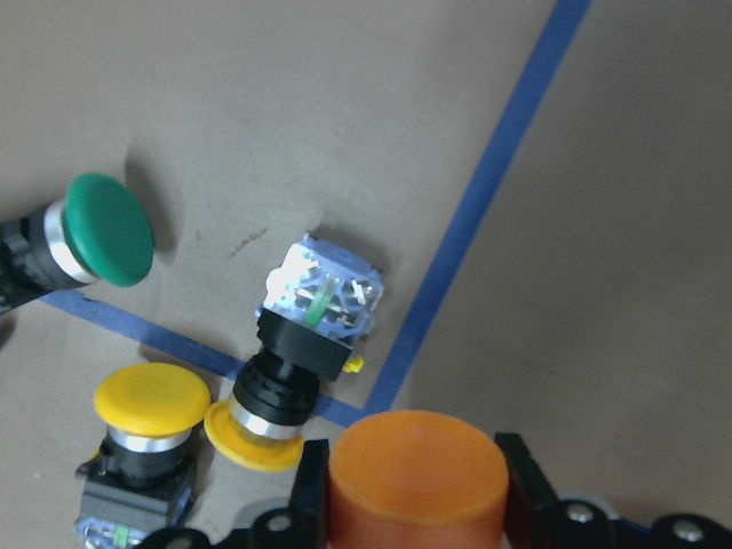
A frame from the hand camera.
At what distance from the camera does the surface at (229,340) appear?
~20.7cm
Less than 10cm from the camera: is that where the surface at (74,414) is?
nope
depth of the surface at (463,243)
~19.1cm
What distance is there between the surface at (689,474) and the surface at (347,361)?
~14.6cm
Depth reading at the surface at (243,180)?
~18.9cm
Judge whether the surface at (689,474) lies more than 9cm away from the camera.
yep
I'd like the distance from the camera to the surface at (347,361).
~18.8cm
